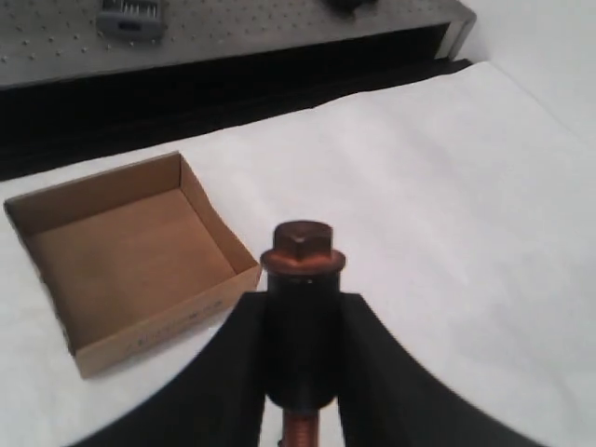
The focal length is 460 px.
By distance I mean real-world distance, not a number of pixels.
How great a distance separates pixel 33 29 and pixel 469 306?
0.59 metres

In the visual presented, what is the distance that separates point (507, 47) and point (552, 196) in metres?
0.26

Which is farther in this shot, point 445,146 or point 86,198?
point 445,146

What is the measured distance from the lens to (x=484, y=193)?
52.7cm

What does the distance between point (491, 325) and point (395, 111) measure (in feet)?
0.99

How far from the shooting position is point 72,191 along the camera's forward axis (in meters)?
0.41

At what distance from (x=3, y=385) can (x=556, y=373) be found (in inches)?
17.73

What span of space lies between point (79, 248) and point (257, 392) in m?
0.38

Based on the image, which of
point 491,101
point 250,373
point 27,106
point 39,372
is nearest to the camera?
point 250,373

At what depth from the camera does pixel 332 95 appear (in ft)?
2.16

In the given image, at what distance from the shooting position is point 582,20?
0.58 m

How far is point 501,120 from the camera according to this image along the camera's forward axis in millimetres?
621

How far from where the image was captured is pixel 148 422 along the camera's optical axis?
0.06 metres

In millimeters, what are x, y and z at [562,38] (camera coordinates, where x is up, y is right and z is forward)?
(217, 347, 611)

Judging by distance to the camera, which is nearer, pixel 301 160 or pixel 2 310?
pixel 2 310

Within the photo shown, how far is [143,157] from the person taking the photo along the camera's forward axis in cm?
48.1

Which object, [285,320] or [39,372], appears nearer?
[285,320]

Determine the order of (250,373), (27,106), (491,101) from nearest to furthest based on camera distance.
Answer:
1. (250,373)
2. (27,106)
3. (491,101)

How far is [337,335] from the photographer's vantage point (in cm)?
10.5

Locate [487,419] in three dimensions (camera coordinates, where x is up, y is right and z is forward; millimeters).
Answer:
(-31, 27, 66)

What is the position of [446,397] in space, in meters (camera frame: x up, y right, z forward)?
(-0.030, 0.023, 0.072)

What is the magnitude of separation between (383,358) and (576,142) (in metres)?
0.66

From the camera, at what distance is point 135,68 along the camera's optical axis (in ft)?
1.78
